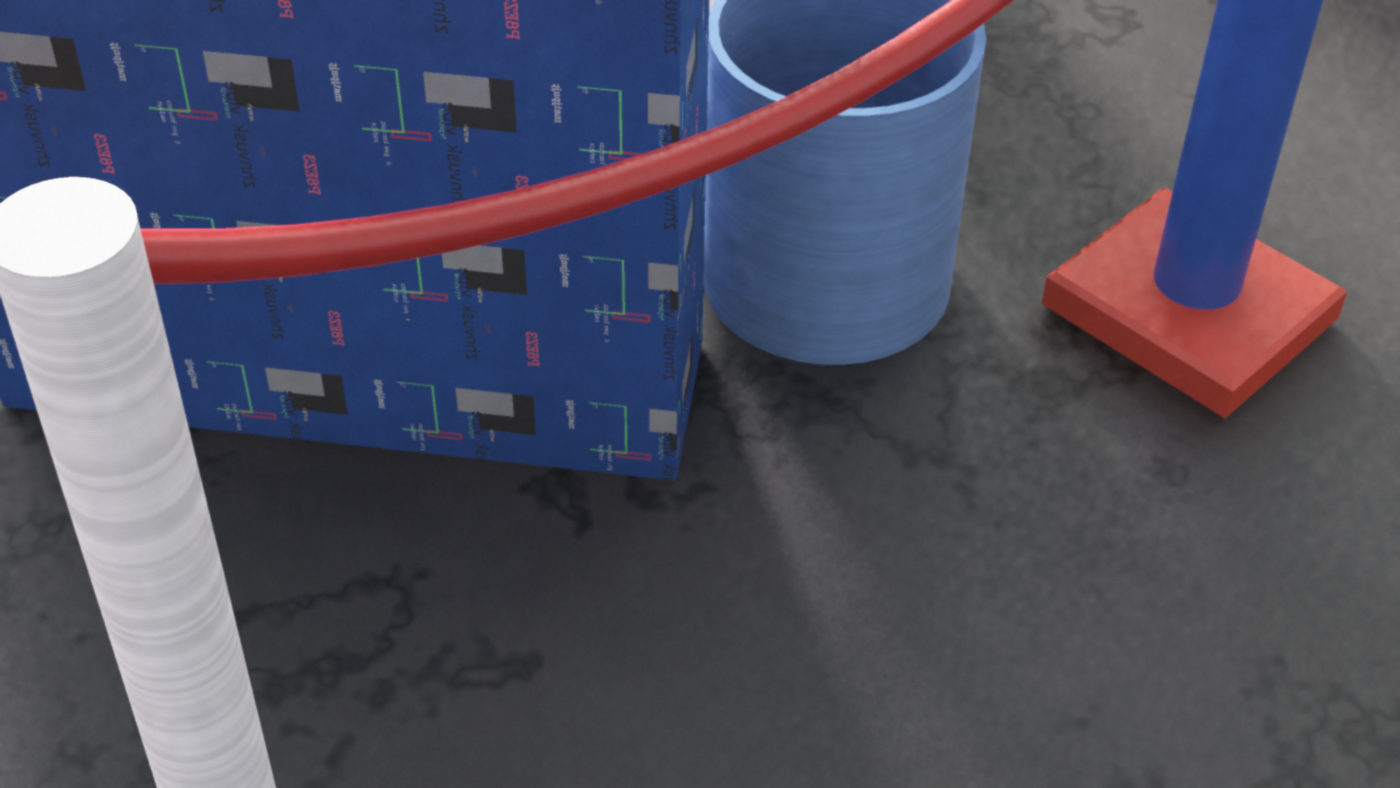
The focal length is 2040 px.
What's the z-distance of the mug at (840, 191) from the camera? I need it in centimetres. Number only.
55.5

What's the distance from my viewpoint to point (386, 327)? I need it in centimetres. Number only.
54.1

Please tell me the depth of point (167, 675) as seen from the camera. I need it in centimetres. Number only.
33.3

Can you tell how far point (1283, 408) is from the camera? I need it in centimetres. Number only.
59.3

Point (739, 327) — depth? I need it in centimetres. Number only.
60.8

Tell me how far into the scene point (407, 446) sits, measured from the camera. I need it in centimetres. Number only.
57.4

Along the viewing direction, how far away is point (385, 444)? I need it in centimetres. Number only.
57.5

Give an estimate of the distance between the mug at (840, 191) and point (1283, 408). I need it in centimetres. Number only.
14.9

